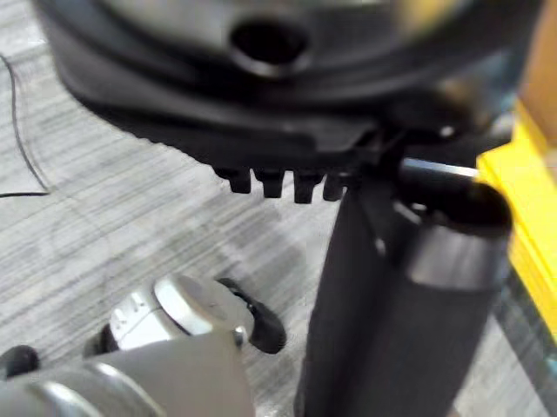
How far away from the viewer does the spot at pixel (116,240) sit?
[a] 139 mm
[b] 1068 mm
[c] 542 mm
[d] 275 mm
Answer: c
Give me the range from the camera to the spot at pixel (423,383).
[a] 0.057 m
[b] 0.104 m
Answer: a
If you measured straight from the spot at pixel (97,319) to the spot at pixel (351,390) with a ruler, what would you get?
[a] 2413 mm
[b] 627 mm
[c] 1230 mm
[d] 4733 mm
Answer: b
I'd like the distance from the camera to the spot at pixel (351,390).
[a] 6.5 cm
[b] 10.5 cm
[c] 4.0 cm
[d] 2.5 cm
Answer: a
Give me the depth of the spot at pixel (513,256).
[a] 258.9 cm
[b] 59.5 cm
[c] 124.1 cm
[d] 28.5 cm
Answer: b
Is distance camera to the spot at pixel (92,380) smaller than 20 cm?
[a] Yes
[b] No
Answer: a
